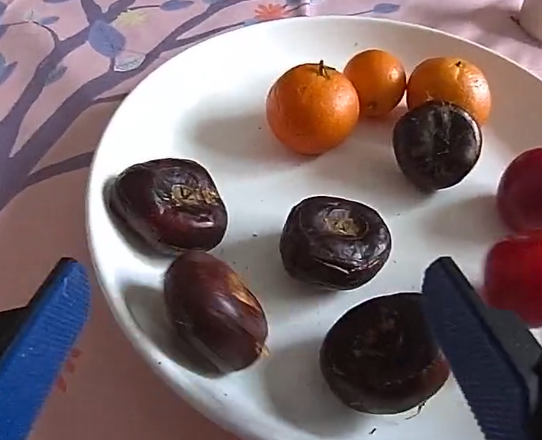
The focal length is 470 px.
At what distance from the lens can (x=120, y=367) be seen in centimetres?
16.8

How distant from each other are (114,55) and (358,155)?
0.181m

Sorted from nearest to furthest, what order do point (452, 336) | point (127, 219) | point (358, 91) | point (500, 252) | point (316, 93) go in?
point (452, 336), point (500, 252), point (127, 219), point (316, 93), point (358, 91)

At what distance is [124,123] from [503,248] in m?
0.164

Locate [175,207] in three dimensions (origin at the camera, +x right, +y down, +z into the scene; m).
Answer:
(-0.036, -0.004, 0.176)

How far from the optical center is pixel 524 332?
82 mm

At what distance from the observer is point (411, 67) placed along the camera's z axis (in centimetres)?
27.0

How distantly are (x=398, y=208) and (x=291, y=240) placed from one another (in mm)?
68

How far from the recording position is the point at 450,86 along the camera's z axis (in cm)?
21.4

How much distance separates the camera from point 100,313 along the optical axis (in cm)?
18.1

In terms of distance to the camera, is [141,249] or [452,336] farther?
[141,249]

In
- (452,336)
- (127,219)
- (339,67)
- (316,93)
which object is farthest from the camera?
(339,67)

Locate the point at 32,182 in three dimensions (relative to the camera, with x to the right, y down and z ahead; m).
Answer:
(-0.122, -0.016, 0.220)

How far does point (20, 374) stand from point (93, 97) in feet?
0.722

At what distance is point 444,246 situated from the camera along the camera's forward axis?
201 mm

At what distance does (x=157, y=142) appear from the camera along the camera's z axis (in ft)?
0.708

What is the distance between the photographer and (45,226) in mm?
205

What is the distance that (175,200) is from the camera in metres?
0.178

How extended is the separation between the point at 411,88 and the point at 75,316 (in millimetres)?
194

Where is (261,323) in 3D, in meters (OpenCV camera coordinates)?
(-0.003, 0.034, 0.151)

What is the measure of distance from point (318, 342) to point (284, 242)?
40 mm

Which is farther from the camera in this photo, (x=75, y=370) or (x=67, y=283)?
(x=75, y=370)

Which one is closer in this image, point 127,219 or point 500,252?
point 500,252
